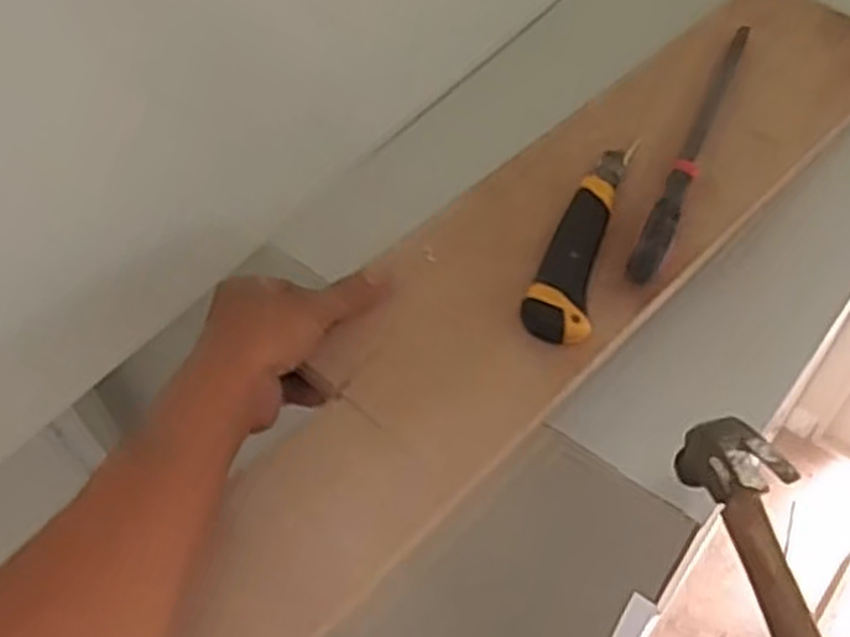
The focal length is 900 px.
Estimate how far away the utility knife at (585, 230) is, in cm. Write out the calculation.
Edges: (607, 150), (558, 344)
Actual size across the line of sight: about 12.9 cm
Size in the image = sqrt((607 - 558)^2 + (344 - 150)^2) = 200 px
Distance from the camera = focal length * actual size / size in the image = 900 * 12.9 / 200 = 58.0 cm
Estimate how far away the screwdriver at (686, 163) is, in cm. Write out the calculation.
Edges: (748, 28), (635, 284)
Actual size across the line of sight: about 19.8 cm
Size in the image = sqrt((748 - 635)^2 + (284 - 28)^2) = 280 px
Distance from the camera = focal length * actual size / size in the image = 900 * 19.8 / 280 = 63.6 cm
